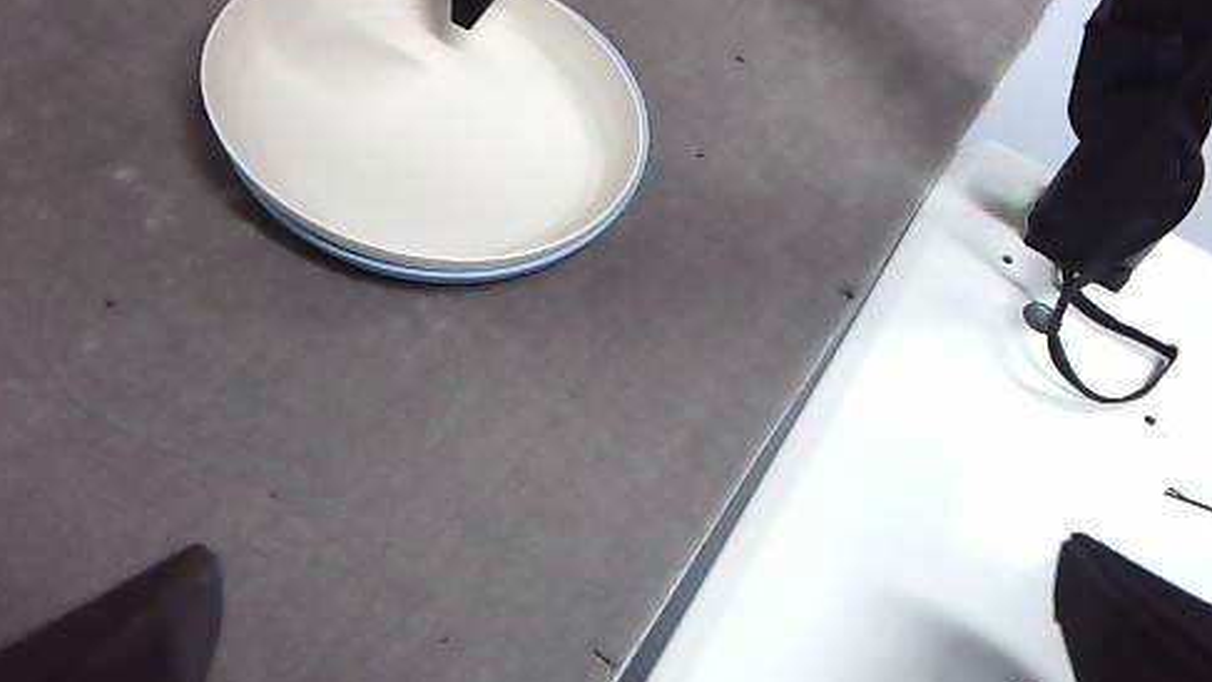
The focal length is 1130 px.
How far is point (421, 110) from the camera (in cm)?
55.7
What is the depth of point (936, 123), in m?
0.64
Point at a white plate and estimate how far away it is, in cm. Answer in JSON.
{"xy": [411, 123], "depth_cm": 55.2}
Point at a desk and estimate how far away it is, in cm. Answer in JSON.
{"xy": [130, 374], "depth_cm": 45.1}
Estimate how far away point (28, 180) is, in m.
0.49
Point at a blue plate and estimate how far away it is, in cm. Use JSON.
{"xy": [464, 275], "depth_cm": 49.9}
